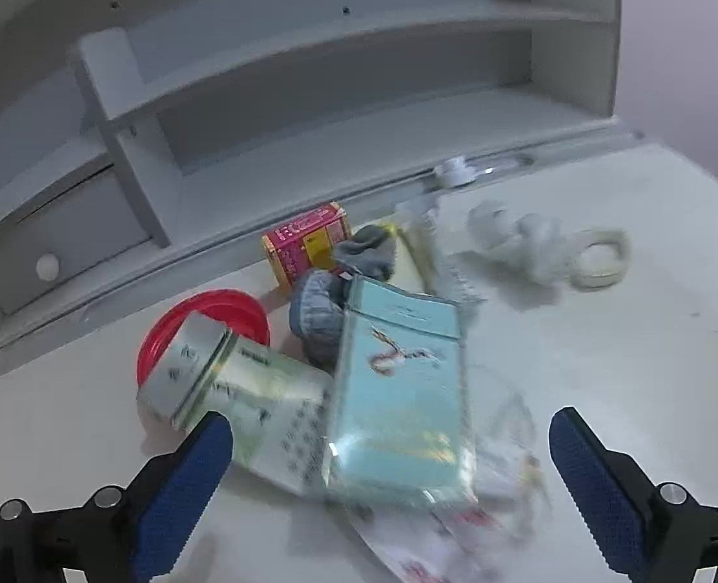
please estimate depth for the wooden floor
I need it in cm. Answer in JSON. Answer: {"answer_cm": null}
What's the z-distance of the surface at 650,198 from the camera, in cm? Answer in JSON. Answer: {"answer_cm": 26}
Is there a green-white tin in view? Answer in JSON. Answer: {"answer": true}
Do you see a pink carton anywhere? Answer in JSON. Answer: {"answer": true}
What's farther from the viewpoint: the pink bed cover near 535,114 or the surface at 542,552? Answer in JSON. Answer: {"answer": null}
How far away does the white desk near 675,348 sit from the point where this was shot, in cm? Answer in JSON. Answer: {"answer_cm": 17}
